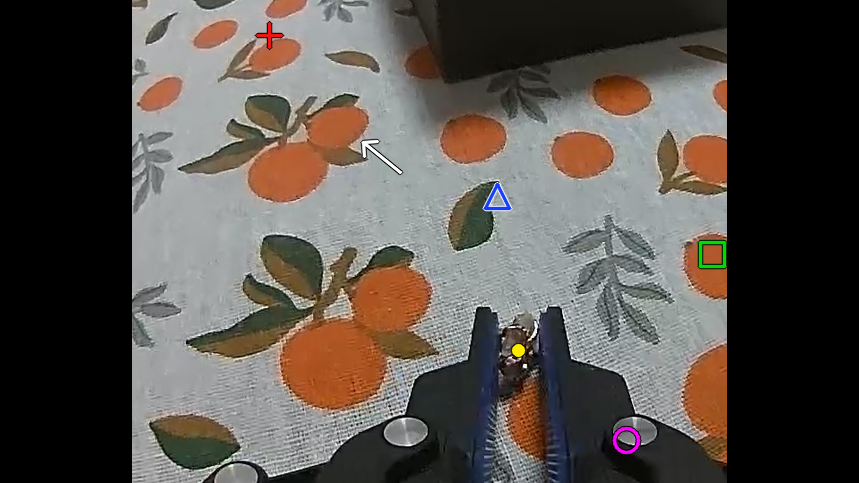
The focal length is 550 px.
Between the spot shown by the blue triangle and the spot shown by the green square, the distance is 64 millimeters.
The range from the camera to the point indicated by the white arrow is 175 millimeters.
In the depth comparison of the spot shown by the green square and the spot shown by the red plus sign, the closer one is the spot shown by the green square.
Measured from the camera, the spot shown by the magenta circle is 77 millimeters away.
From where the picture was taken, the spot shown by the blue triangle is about 158 millimeters away.
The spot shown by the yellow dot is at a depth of 130 millimeters.
